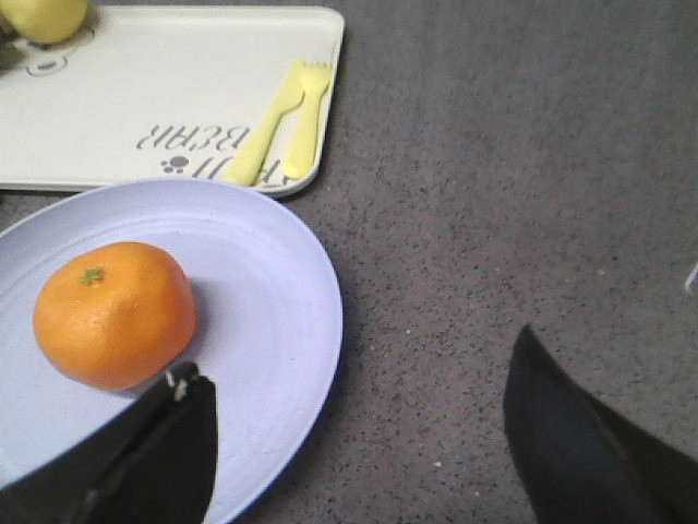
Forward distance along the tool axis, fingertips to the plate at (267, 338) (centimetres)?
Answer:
16.0 cm
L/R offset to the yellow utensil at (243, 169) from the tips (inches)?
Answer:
left by 3.0 in
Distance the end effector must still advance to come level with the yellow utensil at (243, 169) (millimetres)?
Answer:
276 mm
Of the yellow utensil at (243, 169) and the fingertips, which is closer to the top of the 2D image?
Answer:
the yellow utensil at (243, 169)
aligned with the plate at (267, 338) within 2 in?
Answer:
no
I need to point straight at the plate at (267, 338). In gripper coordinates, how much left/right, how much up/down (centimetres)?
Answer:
left by 4.7 cm; down by 7.8 cm
